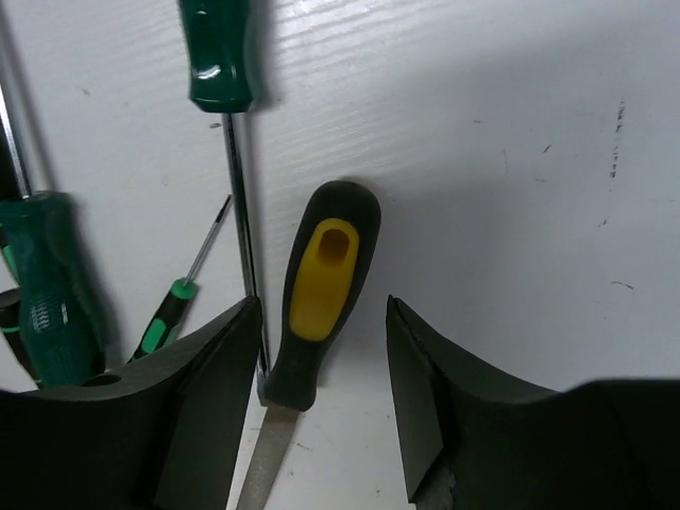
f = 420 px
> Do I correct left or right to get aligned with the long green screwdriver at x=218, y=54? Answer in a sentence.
Relative to my fingers, the long green screwdriver at x=218, y=54 is on my left.
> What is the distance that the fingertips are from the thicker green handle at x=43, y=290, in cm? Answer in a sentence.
Measured from the fingertips, the thicker green handle at x=43, y=290 is 12.2 centimetres away.
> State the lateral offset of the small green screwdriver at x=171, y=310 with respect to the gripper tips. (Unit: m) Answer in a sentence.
The lateral move that lines the hand up with the small green screwdriver at x=171, y=310 is 0.070 metres to the left.
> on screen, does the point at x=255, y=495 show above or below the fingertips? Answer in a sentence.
In the picture, the point at x=255, y=495 is below the fingertips.
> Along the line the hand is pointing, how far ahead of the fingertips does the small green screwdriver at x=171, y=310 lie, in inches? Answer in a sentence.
The axial distance from the jaws to the small green screwdriver at x=171, y=310 is 0.7 inches.
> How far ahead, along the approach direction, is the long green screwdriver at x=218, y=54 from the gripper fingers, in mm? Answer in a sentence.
The approach-axis offset between the TCP and the long green screwdriver at x=218, y=54 is 45 millimetres.
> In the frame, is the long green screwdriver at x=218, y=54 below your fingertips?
No.
